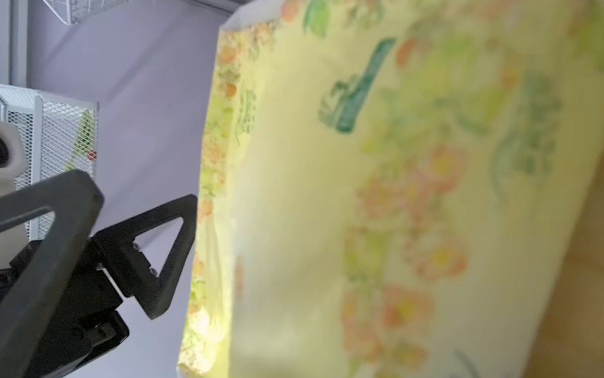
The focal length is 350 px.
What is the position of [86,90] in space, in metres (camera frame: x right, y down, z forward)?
(-0.316, -0.132, 0.497)

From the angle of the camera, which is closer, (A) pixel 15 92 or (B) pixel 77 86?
(A) pixel 15 92

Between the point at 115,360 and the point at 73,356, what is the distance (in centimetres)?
45.4

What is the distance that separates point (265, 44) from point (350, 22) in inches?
1.09

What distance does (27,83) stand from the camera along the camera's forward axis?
45.7cm

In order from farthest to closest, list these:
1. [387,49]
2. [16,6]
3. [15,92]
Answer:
[16,6]
[15,92]
[387,49]

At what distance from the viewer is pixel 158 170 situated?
55.3cm

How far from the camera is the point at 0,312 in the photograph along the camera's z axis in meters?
0.094

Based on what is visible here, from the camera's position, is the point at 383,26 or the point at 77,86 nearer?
the point at 383,26

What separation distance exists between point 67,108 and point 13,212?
0.331 m

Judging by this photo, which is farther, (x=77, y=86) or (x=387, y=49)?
(x=77, y=86)

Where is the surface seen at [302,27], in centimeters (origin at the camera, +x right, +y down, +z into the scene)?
(0.0, -2.7, 6.8)

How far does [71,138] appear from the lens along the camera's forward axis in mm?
376

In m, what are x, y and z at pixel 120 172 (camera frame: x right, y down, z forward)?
(-0.284, -0.024, 0.523)

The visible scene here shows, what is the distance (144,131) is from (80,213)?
0.485 meters

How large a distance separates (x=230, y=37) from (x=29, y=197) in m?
0.078

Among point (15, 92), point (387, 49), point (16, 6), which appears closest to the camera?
point (387, 49)

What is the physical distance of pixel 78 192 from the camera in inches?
4.03

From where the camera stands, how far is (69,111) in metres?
0.371

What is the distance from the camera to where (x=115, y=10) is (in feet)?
1.691

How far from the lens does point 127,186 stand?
52.9 cm

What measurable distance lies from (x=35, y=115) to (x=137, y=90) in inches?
7.71

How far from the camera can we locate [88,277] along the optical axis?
193mm
